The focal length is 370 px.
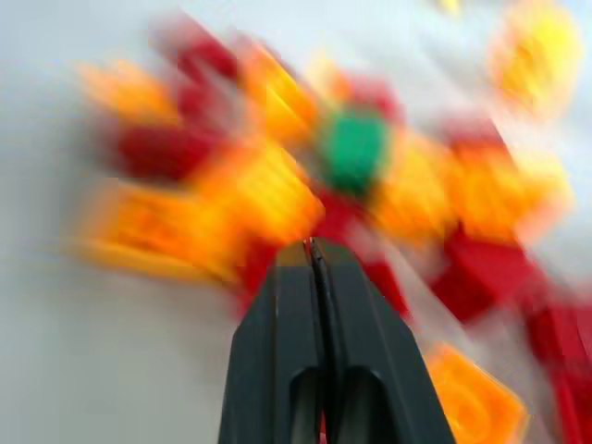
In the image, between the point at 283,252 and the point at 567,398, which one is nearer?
the point at 283,252

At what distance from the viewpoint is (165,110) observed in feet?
0.606

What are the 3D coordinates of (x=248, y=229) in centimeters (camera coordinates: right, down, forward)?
(-1.5, 0.3, 13.3)

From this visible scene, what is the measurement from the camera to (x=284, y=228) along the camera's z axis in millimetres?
129

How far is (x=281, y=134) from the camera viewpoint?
18.9 centimetres

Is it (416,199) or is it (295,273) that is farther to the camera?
(416,199)

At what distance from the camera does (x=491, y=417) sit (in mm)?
113

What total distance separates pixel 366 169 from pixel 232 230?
66mm

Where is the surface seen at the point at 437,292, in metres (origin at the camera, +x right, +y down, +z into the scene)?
(0.064, 0.031, 0.157)

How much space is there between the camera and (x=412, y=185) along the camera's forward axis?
15.8 cm

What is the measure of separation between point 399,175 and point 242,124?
8.7 cm

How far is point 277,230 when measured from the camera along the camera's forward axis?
0.129 meters

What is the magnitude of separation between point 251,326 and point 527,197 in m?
0.140

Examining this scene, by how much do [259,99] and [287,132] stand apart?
0.026 metres

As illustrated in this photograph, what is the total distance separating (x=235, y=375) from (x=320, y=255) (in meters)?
0.030

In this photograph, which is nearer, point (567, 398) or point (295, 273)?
point (295, 273)

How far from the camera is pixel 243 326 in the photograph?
6.9 cm

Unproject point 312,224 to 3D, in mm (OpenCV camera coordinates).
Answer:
(8, 1, 136)

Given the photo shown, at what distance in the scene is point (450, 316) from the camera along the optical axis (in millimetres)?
153

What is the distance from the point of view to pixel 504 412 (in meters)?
0.115
